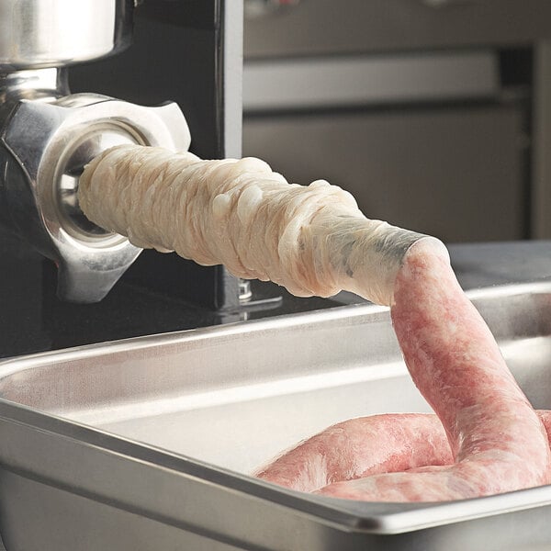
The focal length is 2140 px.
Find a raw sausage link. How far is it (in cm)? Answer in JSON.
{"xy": [457, 395], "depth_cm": 95.2}
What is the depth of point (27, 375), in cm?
109.5
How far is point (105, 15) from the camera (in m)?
1.201
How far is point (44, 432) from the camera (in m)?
0.972
